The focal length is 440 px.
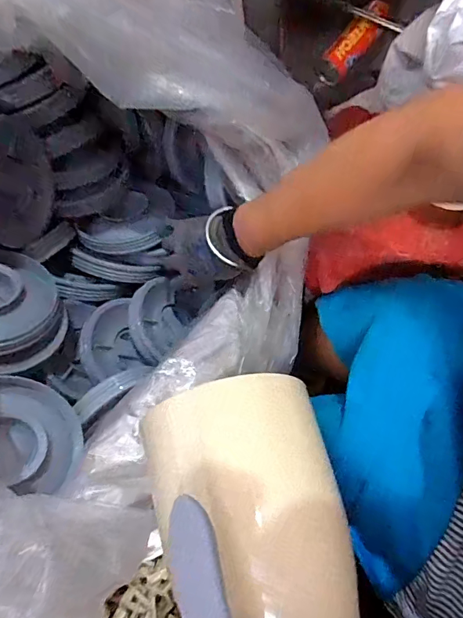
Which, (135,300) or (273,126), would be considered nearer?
(273,126)

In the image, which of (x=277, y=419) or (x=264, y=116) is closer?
(x=277, y=419)

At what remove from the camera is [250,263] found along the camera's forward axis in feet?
1.644

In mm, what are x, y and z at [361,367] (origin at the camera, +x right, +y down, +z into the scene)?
(128, 57, 409)

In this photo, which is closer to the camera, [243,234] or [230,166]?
[243,234]

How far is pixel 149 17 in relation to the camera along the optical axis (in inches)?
16.83

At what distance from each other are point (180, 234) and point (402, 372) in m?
0.296

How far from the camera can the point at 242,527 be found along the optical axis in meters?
0.276

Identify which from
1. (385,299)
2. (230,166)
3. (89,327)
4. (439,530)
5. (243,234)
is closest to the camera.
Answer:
(439,530)

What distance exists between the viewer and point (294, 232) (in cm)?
44.1

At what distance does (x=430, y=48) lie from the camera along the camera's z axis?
0.530 m

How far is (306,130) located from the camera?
20.97 inches

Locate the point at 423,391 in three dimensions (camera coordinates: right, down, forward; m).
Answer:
(0.181, 0.078, 0.387)

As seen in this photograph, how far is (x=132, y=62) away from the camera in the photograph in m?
0.438

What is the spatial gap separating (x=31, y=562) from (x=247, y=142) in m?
0.453

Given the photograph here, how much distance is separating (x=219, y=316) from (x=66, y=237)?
8.94 inches

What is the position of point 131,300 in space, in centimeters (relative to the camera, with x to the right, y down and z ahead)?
(-13.3, -0.9, 61.8)

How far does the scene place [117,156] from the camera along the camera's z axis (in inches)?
25.14

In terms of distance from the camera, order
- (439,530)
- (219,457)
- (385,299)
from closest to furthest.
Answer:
1. (219,457)
2. (439,530)
3. (385,299)

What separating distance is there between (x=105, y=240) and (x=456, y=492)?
0.513 metres

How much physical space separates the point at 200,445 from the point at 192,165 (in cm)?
41.7

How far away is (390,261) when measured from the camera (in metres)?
0.512

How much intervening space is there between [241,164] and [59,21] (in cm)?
21.1
